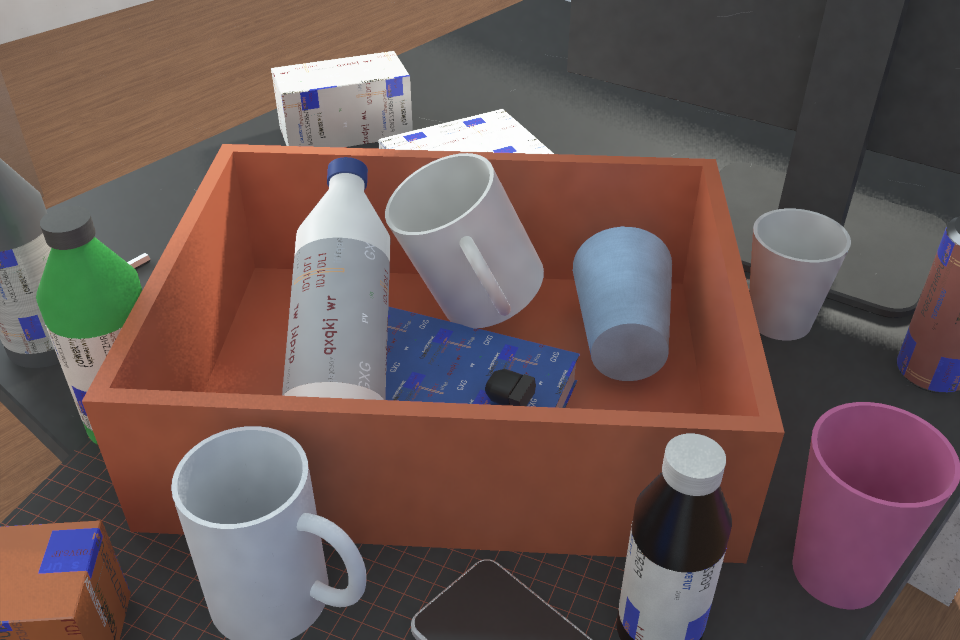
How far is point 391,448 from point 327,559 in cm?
10.3

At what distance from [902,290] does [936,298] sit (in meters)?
0.128

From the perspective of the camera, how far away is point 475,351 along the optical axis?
0.715m

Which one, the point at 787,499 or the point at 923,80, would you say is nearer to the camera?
the point at 787,499

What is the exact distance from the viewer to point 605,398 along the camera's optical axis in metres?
0.717

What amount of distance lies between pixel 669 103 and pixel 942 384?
1.638 ft

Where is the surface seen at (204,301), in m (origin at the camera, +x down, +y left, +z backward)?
(-0.014, 0.207, -0.716)

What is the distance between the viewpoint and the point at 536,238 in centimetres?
80.5

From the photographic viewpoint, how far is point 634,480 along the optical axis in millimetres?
563

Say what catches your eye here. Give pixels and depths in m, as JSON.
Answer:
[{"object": "mug", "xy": [269, 552], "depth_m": 0.511}, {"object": "plug", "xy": [510, 388], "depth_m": 0.658}]

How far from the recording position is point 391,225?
2.272ft

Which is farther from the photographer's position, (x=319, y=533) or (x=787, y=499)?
(x=787, y=499)

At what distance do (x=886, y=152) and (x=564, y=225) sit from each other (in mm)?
278

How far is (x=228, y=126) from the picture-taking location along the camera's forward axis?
2.518 m

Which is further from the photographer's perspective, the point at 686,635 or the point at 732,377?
the point at 732,377

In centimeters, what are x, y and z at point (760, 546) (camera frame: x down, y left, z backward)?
(14.7, -18.2, -61.7)

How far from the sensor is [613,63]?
89.2 centimetres

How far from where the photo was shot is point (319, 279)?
63.6 centimetres
